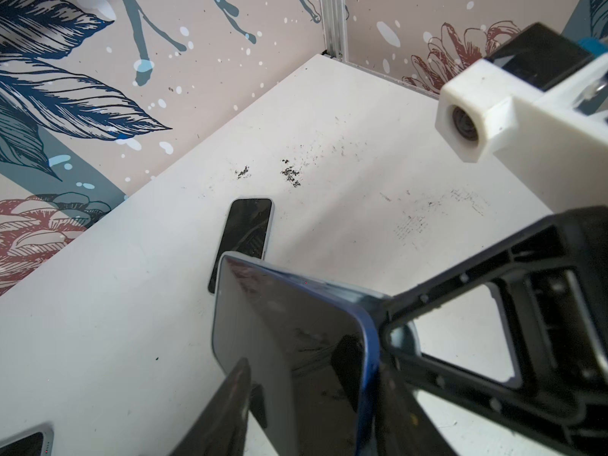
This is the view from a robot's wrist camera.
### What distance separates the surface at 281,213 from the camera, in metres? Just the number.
0.406

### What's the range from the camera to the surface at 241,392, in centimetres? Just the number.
8.2

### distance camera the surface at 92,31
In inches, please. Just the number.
14.3

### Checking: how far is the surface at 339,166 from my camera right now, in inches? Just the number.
16.9

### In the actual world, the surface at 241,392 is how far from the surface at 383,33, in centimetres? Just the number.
65.0

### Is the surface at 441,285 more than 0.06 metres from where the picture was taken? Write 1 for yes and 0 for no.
1

